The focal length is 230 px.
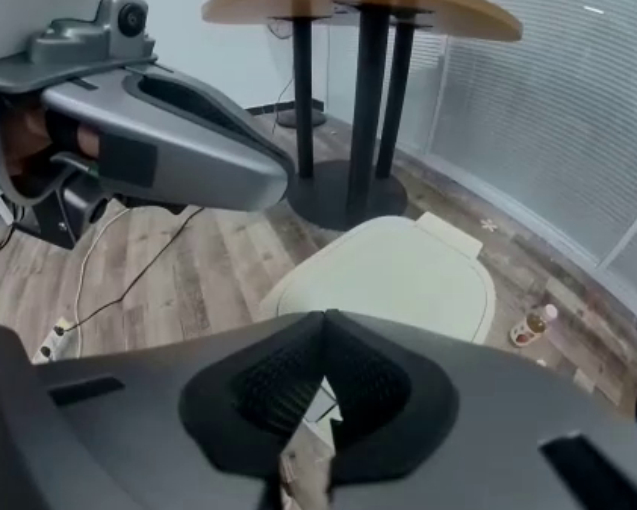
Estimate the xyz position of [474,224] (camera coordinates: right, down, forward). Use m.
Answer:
(0.678, -0.105, 0.883)

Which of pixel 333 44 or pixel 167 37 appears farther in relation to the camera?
pixel 333 44

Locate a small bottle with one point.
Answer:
(531, 326)

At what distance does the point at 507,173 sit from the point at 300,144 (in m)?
0.993

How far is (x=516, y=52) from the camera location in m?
0.505

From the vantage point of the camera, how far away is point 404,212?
0.938 m

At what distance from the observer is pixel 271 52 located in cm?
130.7

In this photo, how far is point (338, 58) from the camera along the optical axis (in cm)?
132.8

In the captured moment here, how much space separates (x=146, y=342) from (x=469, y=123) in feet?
5.058

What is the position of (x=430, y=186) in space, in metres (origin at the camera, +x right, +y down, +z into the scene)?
(0.568, -0.325, 1.049)

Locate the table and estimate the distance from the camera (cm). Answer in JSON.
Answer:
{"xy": [357, 2], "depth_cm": 26.8}

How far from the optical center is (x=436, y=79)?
2.847 ft

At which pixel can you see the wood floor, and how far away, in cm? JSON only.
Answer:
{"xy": [161, 271], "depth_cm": 72.2}

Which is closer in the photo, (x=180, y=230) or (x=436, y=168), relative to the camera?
(x=180, y=230)

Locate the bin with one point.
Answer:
(383, 298)

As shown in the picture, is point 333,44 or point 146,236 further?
point 333,44

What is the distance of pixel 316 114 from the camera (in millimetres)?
1648

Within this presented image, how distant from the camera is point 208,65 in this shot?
1.213 meters

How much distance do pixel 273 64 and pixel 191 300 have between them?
1772 mm

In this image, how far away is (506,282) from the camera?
0.703 meters

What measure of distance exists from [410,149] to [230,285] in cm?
123.4
